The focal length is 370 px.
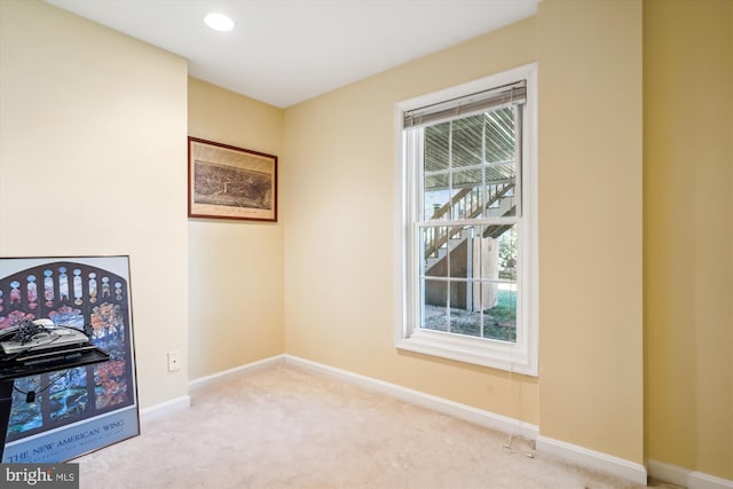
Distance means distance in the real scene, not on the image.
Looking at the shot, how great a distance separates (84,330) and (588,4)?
341 centimetres

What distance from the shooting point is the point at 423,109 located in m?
2.84

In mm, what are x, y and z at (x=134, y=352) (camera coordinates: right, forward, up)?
(-1541, 2475, -715)

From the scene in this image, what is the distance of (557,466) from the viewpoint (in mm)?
2016

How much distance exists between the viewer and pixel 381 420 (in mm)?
2537

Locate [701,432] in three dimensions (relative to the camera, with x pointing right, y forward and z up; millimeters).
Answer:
(1631, 1813, -914)

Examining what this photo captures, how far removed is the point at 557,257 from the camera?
2.13 meters

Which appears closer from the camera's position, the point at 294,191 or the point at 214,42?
the point at 214,42

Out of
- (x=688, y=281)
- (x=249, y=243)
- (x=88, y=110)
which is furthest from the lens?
(x=249, y=243)

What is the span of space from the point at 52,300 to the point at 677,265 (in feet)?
11.1

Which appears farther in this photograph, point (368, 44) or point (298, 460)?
point (368, 44)

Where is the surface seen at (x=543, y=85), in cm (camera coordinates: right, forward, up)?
(103, 216, 92)

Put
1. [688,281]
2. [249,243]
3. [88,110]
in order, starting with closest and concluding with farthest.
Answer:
1. [688,281]
2. [88,110]
3. [249,243]

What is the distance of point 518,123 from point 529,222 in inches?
26.2

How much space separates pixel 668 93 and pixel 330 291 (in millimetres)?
2698

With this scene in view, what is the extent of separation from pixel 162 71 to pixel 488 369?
304 cm

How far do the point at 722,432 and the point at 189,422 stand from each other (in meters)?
3.01

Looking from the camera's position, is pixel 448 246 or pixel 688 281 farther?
pixel 448 246

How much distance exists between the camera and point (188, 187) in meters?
3.05

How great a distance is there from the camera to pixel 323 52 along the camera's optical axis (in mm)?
2695

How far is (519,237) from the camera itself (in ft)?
8.01

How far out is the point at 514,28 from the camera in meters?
2.34

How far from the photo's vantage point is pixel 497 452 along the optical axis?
215 cm
